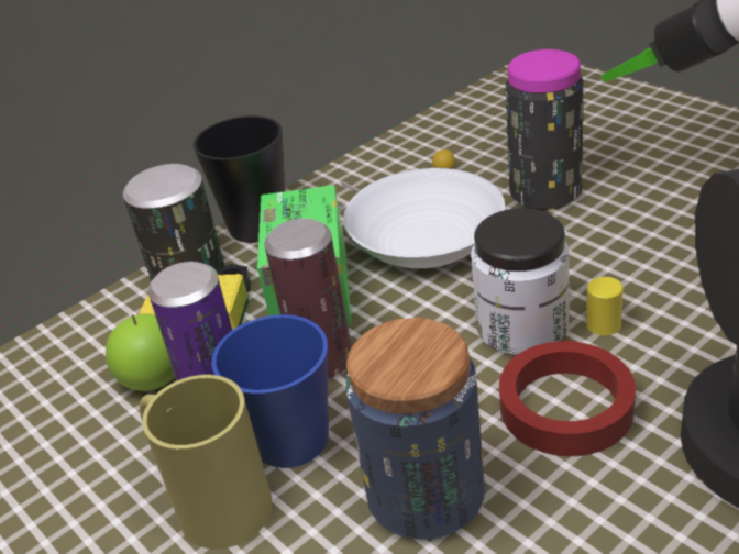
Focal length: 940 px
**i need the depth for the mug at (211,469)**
Around 613 mm.

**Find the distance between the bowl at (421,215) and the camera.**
I'd say 959 mm.

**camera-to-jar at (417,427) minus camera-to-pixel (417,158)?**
Looks like -491 mm.

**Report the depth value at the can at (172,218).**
Looks like 851 mm.

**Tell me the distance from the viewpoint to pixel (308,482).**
About 699 mm from the camera.

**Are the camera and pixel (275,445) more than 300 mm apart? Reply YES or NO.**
YES

